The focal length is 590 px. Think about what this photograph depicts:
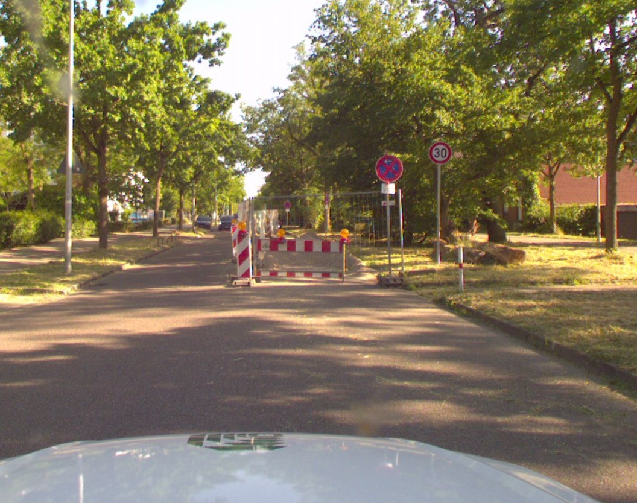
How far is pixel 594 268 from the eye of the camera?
15.1 metres

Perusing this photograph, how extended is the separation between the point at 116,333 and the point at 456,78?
1831cm

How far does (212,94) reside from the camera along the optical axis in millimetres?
34589

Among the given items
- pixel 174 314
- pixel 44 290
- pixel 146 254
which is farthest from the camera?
pixel 146 254

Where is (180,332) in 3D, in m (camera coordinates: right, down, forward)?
(-1.94, 1.08, 7.87)

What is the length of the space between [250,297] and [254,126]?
134 ft

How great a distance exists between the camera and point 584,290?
432 inches

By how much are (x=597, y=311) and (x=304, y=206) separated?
44.2 metres

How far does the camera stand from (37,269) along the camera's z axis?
15.7 meters

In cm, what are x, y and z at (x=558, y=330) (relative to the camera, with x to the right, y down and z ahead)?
(272, 90, 750)

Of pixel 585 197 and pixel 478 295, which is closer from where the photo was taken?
pixel 478 295

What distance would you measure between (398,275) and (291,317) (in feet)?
17.6

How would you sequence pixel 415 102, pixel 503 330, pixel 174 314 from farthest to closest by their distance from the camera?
1. pixel 415 102
2. pixel 174 314
3. pixel 503 330

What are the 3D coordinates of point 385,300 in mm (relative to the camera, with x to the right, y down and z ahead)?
(1107, 852, 11039)

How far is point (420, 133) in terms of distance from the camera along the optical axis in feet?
73.5

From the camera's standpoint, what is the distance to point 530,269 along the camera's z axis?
49.8ft

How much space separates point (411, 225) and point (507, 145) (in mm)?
6775

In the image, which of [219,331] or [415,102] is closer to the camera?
[219,331]

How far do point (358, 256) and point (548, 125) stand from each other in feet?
22.6

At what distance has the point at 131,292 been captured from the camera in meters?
12.1

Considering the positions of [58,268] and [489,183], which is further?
[489,183]

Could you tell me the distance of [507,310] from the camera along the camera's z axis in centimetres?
899

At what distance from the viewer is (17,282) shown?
12.5m
